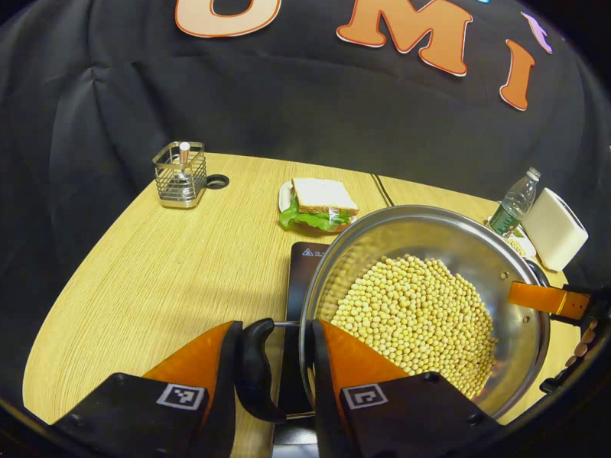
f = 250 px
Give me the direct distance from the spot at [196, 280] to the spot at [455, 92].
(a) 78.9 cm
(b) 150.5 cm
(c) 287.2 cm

a

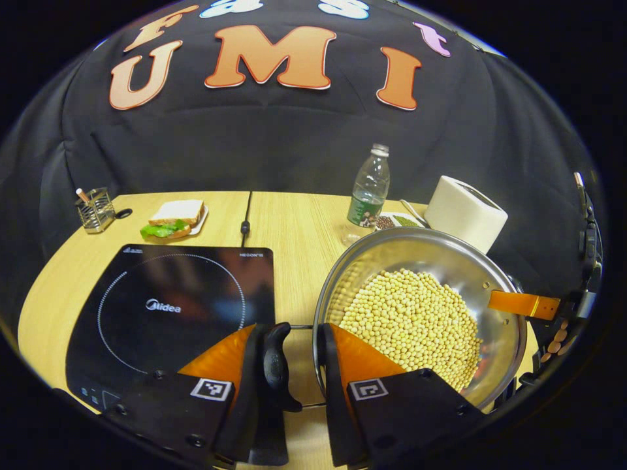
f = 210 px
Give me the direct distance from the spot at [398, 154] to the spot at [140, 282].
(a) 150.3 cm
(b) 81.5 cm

b

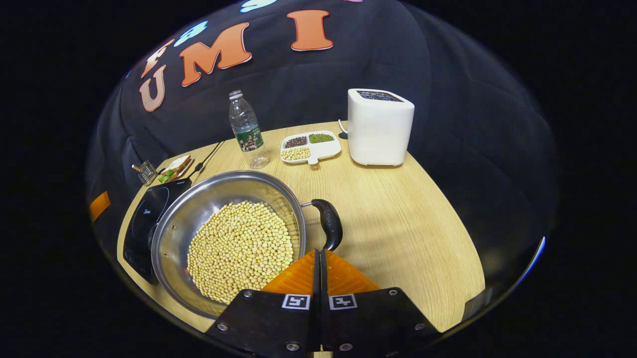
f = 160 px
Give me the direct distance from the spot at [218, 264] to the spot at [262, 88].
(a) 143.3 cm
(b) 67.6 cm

b

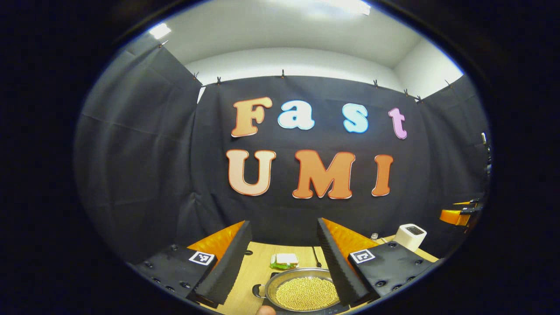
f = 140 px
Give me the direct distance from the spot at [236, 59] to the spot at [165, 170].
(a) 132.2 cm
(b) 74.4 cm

a

